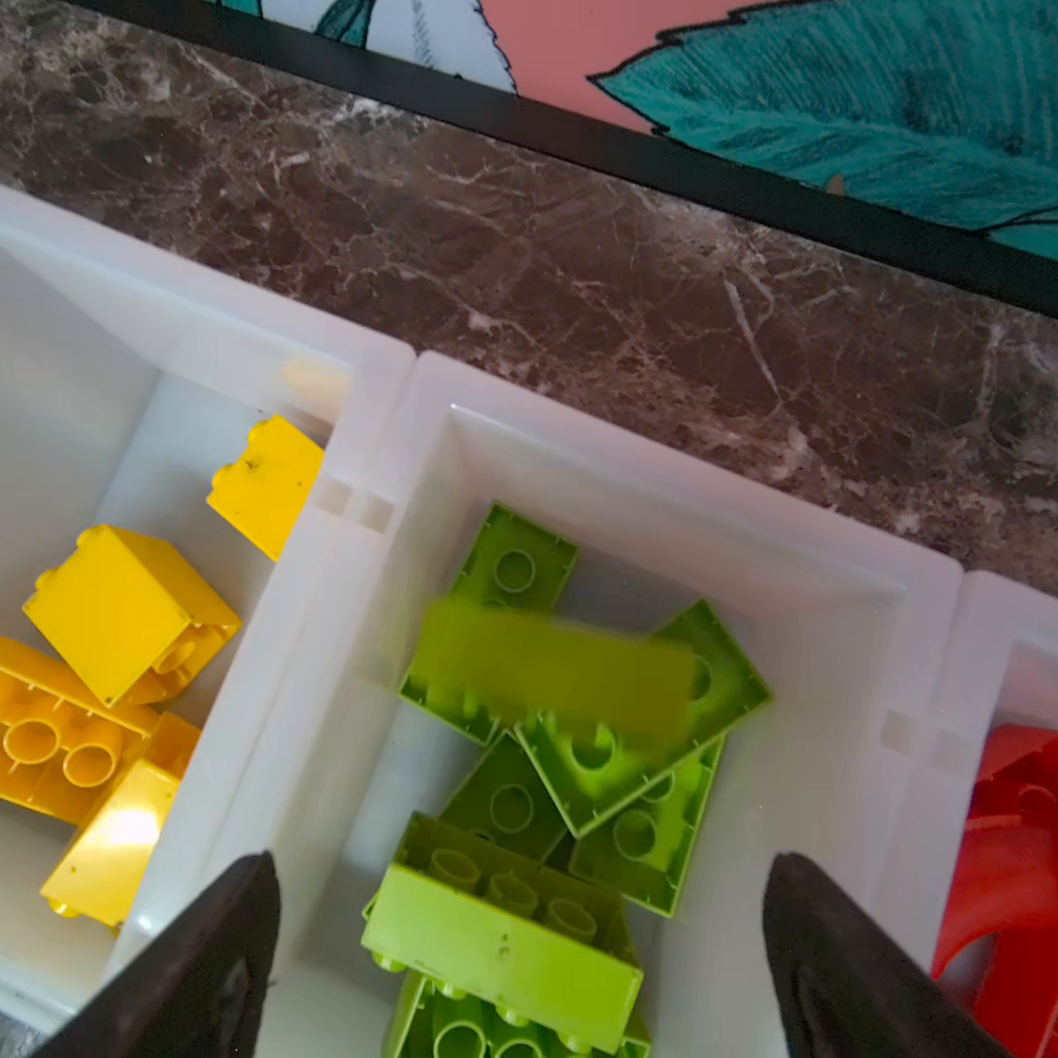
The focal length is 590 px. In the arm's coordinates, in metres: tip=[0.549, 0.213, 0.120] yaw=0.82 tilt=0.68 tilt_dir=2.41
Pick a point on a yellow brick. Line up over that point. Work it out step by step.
Yellow brick: at (261, 490)
Spot straight below the gripper: (521, 795)
Error right in the picture ≈ -0.075 m
Error up in the picture ≈ 0.079 m
Picture right, in the arm's axes = (cos(yaw), sin(yaw)) = (cos(0.82), sin(0.82)) = (0.682, 0.731)
Picture up, in the arm's axes = (-sin(yaw), cos(yaw)) = (-0.731, 0.682)
Move = error right · picture right + error up · picture up = -0.075 · (0.682, 0.731) + 0.079 · (-0.731, 0.682) = (-0.109, -0.001) m
Target = tip + move = (0.549, 0.213) + (-0.109, -0.001) = (0.440, 0.212) m
Distance to move = √((-0.109)² + (-0.001)²) = 0.109 m
Lined up before moving (within 0.02 m)? 0.109 ≥ 0.02, so no
